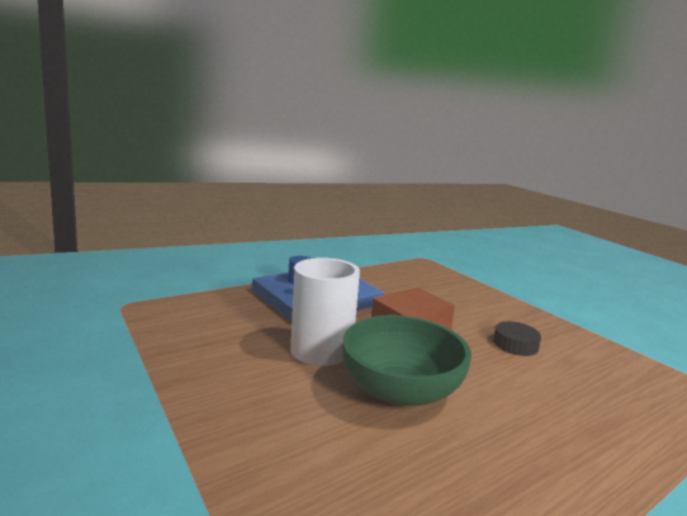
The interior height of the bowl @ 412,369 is 3.6 centimetres.
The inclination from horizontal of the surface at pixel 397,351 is 43 degrees.
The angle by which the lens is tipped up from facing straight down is 72 degrees.
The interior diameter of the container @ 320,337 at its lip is 5.0 centimetres.
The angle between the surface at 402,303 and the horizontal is 0 degrees.
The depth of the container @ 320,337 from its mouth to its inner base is 7.7 centimetres.
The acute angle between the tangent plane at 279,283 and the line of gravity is 89 degrees.
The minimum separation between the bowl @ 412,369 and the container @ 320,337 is 0.9 centimetres.
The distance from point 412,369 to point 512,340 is 11.6 centimetres.
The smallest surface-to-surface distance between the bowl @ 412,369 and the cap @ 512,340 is 8.4 centimetres.
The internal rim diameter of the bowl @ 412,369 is 9.4 centimetres.
